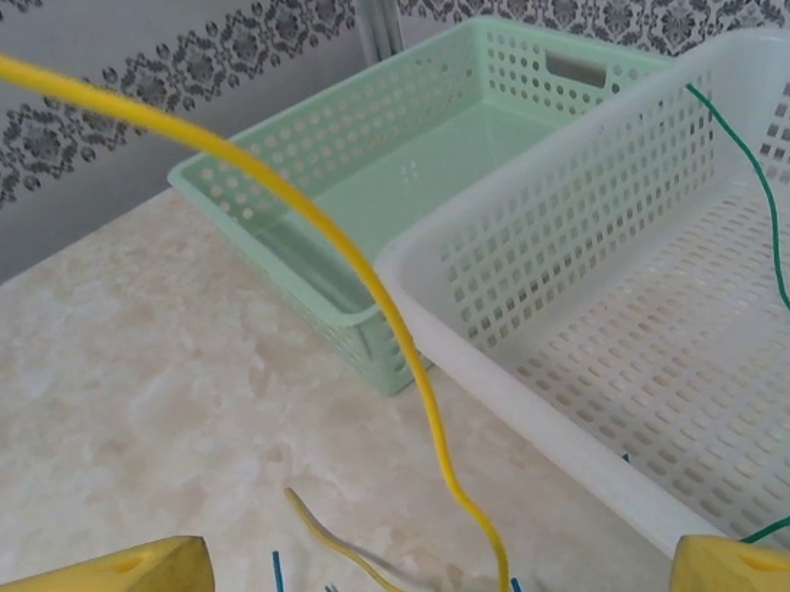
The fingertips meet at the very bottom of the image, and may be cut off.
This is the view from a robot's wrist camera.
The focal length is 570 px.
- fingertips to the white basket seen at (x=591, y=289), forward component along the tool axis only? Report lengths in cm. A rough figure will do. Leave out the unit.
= 29
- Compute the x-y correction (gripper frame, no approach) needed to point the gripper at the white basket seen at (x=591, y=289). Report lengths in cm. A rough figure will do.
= right by 10, then down by 6
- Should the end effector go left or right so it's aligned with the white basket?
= right
